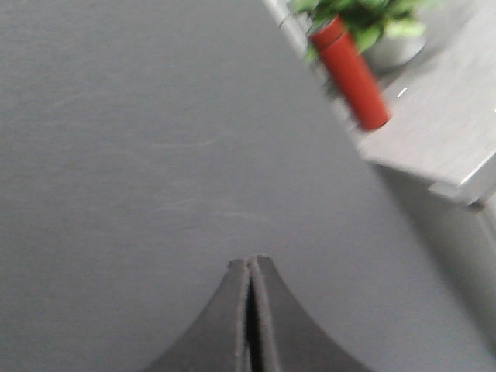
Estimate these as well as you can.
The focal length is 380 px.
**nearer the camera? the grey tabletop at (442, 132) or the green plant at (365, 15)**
grey tabletop

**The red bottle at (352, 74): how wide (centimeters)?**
6.2

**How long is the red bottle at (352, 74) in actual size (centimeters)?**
21.4

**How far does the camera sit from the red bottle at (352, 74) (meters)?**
0.677

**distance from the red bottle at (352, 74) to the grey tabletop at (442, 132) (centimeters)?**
18.0

